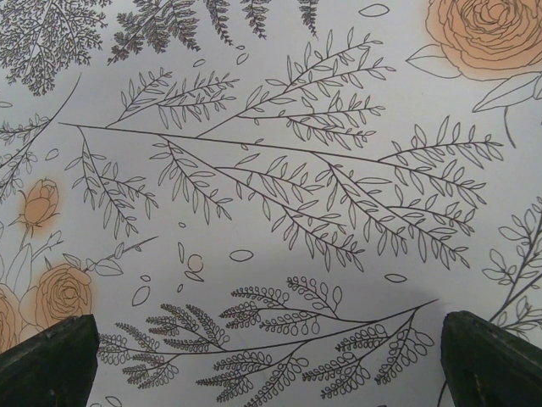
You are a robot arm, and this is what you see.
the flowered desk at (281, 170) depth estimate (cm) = 11.9
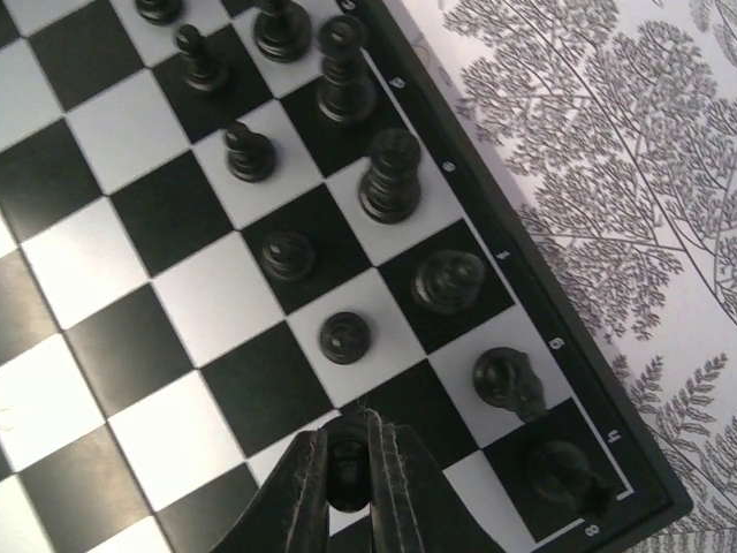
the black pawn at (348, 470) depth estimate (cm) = 9.3
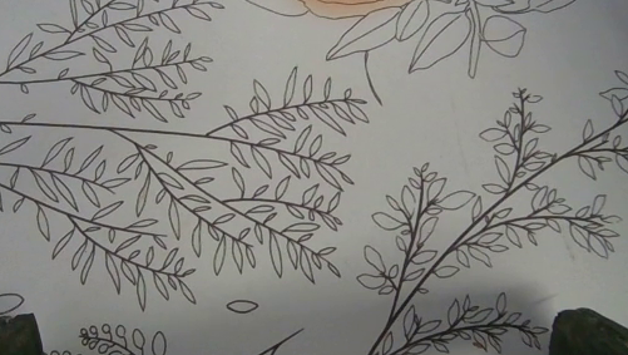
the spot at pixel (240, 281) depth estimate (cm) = 10.5
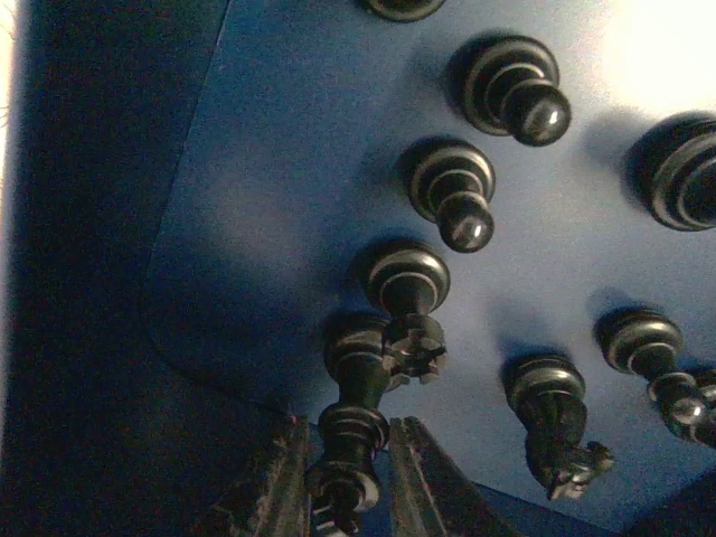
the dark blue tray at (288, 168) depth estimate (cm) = 9.2
